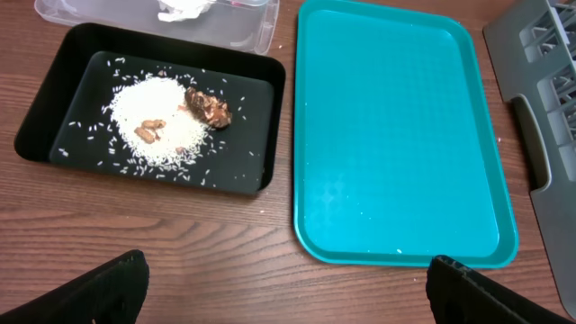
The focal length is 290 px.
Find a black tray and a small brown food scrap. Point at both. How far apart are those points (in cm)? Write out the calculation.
Black tray: pixel (96, 43), depth: about 37.6 cm
Small brown food scrap: pixel (209, 108), depth: about 36.5 cm
Gap across the image: about 17.3 cm
Depth gap = 37.6 - 36.5 = 1.1 cm
Total distance = sqrt(gap across the image^2 + depth gap^2) = sqrt(17.3^2 + 1.1^2) = 17.3 cm
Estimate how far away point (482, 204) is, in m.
0.409
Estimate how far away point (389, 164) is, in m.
0.405
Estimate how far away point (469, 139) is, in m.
0.443
